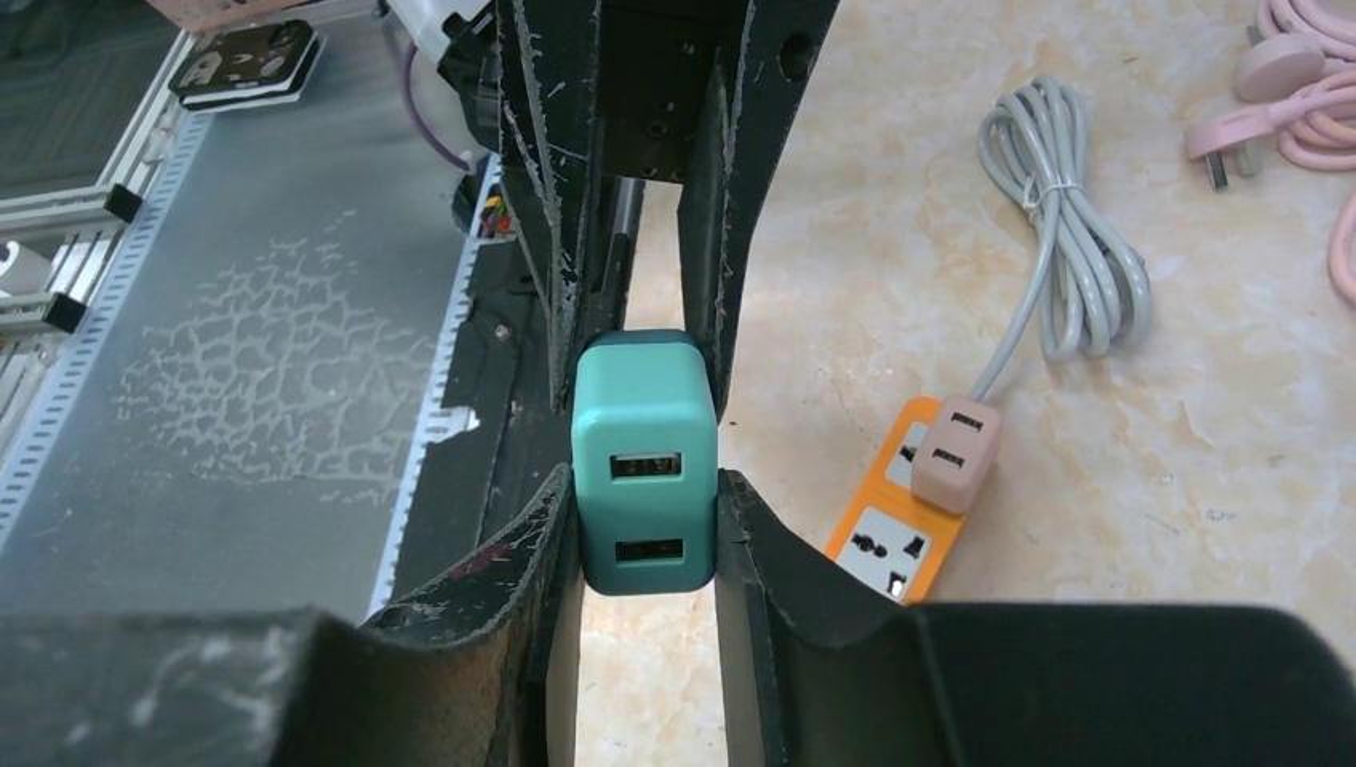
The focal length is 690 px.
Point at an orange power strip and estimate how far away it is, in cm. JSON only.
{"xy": [891, 542], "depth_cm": 32.0}
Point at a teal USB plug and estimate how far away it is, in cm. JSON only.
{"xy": [642, 430], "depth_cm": 11.8}
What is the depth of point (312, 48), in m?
0.684
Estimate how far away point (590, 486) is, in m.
0.121
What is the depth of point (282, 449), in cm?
48.0
